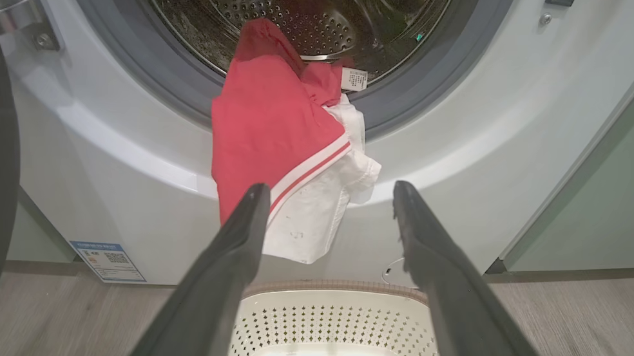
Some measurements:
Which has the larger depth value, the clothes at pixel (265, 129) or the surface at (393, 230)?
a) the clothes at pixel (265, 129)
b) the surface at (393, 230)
b) the surface at (393, 230)

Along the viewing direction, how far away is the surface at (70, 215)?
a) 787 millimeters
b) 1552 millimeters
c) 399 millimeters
c) 399 millimeters

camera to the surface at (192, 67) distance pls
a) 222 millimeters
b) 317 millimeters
b) 317 millimeters

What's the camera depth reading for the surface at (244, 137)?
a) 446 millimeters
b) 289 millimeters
b) 289 millimeters

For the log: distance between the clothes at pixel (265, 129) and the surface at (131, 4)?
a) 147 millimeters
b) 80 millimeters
a) 147 millimeters

